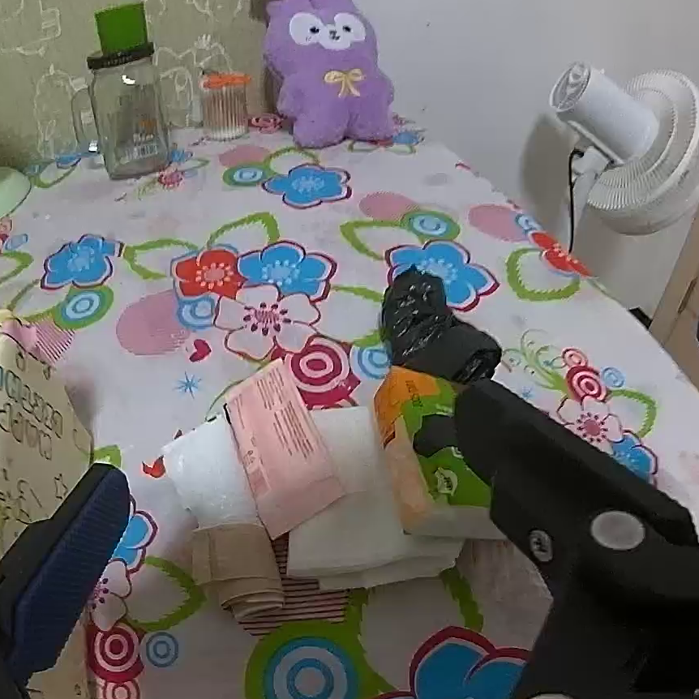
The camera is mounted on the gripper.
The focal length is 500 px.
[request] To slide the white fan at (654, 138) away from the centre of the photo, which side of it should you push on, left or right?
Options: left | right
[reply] left
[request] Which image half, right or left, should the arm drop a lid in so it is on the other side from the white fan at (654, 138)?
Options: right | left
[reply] left
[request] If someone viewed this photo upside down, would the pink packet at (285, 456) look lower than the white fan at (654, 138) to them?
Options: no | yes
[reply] no
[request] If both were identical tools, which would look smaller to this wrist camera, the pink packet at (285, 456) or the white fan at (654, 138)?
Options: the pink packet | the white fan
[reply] the white fan
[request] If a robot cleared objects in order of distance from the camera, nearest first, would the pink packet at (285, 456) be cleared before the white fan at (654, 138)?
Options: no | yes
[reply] yes
